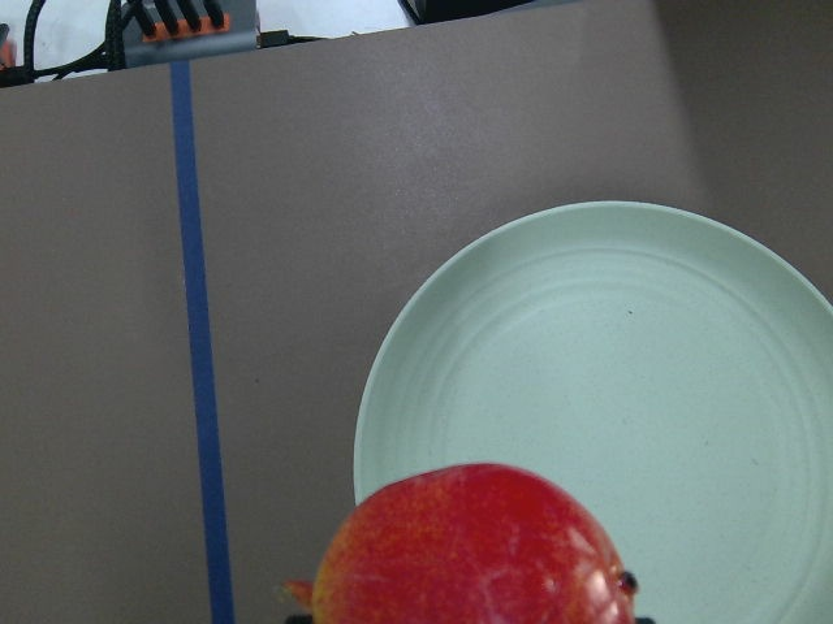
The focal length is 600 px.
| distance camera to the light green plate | 28.1 cm |
